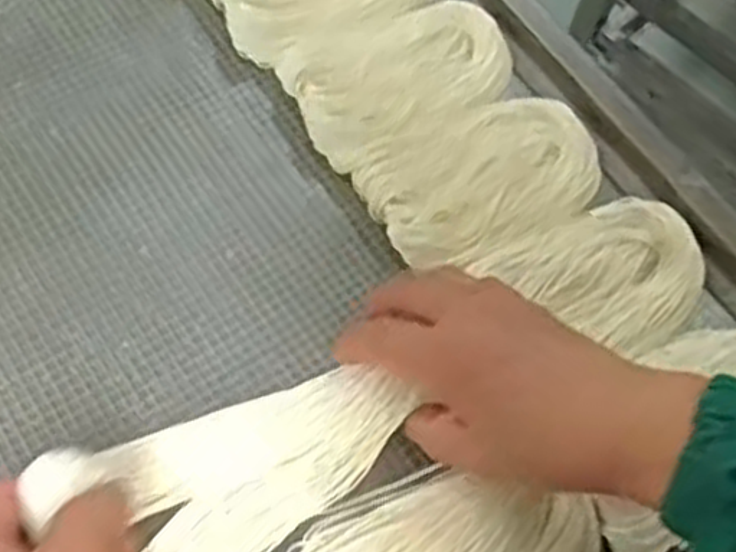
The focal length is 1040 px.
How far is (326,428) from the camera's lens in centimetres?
50.6

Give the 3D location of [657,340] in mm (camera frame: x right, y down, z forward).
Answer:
(152, 34, 558)

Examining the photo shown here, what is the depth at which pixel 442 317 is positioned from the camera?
46.9 centimetres

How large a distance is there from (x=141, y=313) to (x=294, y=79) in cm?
16.5

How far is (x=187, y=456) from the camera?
0.493 m

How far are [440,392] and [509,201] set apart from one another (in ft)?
0.520

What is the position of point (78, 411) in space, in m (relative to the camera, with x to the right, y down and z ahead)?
(-0.143, 0.067, 0.509)

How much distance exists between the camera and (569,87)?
0.624 m

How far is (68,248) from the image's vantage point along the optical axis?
54.8cm

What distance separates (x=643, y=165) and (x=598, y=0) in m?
0.613

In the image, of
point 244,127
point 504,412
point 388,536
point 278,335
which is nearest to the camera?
point 504,412

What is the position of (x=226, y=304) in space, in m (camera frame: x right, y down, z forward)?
(-0.075, 0.015, 0.547)

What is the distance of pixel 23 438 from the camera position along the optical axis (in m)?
0.498

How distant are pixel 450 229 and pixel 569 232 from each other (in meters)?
0.065

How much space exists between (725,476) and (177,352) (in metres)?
0.267

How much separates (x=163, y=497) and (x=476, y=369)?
0.520 feet

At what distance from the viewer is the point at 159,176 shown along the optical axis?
0.580m

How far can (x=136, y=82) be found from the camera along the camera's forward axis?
0.603 meters

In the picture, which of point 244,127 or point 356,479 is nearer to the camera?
point 356,479

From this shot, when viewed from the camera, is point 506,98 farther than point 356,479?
Yes

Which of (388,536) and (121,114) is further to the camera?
(121,114)

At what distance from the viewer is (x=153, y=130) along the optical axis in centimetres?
59.3

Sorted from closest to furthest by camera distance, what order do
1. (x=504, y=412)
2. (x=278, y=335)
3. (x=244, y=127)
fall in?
(x=504, y=412) → (x=278, y=335) → (x=244, y=127)
